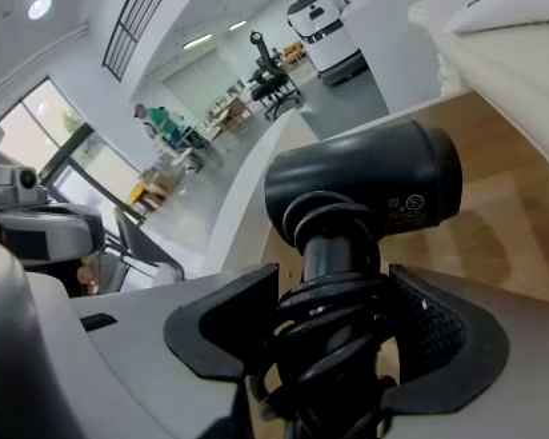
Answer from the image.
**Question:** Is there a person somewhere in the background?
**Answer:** Yes, someone in a green top.

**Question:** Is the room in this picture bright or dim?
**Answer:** It is bright, with daylight from the windows and lights on the ceiling.

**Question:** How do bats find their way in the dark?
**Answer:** Many bats make high-pitched calls and listen for the echoes.

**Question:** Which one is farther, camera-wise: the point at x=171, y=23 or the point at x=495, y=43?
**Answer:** The point at x=171, y=23

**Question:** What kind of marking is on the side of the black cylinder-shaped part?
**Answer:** Small pale printed symbols and text

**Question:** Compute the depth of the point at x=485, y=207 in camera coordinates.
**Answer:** 11 cm

